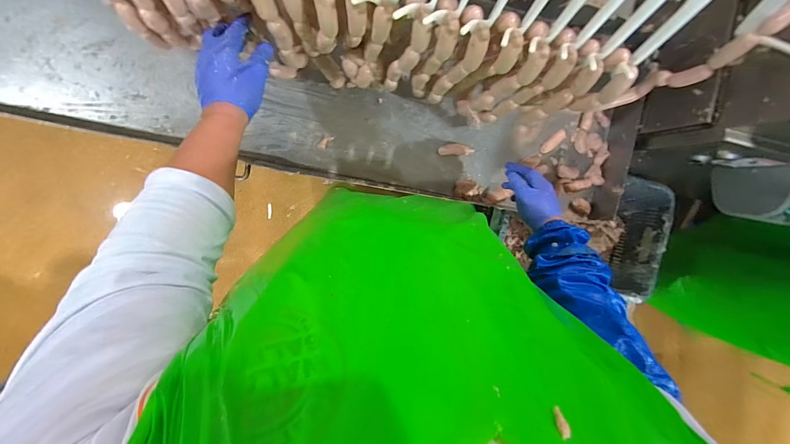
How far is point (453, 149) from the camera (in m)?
0.703
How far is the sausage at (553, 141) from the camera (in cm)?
75.1
